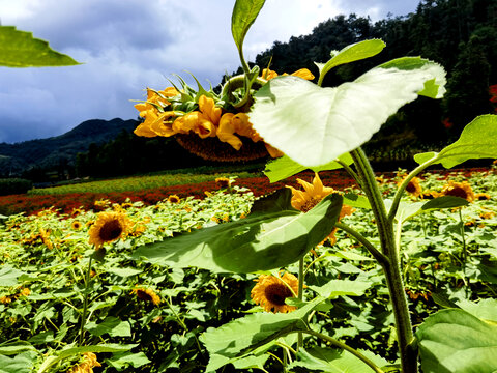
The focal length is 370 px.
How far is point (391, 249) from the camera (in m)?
0.429
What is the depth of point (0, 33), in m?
0.218
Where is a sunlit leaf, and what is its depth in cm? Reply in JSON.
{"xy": [250, 238], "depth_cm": 37.3}
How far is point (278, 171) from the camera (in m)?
0.511
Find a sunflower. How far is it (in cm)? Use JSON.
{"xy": [274, 292], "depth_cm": 91.2}
